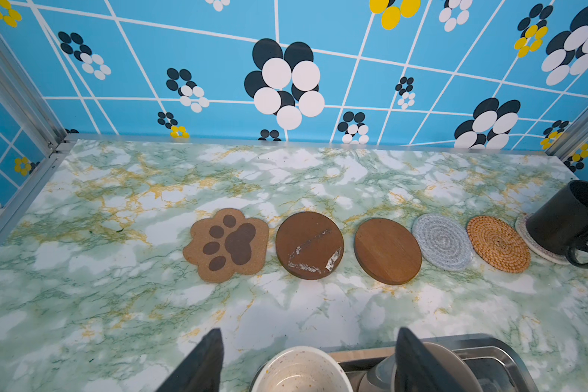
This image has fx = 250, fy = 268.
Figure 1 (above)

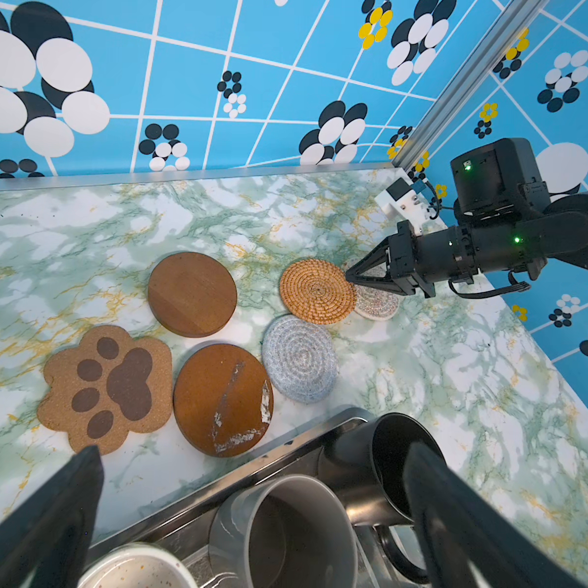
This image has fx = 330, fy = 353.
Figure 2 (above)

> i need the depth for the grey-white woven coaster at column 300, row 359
About 16.2 inches
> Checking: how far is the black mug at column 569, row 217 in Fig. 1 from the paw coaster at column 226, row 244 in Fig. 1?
About 21.5 inches
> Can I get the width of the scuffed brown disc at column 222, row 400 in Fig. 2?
About 4.3 inches
